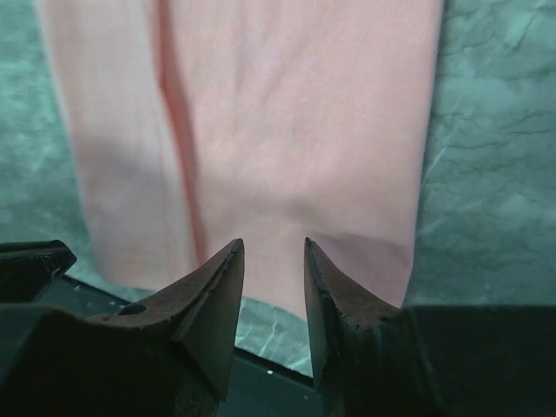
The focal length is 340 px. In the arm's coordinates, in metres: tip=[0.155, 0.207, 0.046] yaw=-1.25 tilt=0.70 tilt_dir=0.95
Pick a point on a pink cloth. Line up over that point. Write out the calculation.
Pink cloth: pixel (263, 122)
Spot straight below the gripper: (303, 223)
Error right in the image ≈ -0.022 m
Error up in the image ≈ 0.051 m
Image right, in the arm's axes = (cos(yaw), sin(yaw)) = (cos(-1.25), sin(-1.25)) = (0.315, -0.949)
Image up, in the arm's axes = (-sin(yaw), cos(yaw)) = (0.949, 0.315)
Move = error right × image right + error up × image up = -0.022 × (0.315, -0.949) + 0.051 × (0.949, 0.315) = (0.041, 0.037) m
New position = tip + move = (0.155, 0.207) + (0.041, 0.037) = (0.196, 0.244) m
Distance to move = √(0.041² + 0.037²) = 0.055 m
Already lined up (within 0.02 m)? 0.055 ≥ 0.02, so no
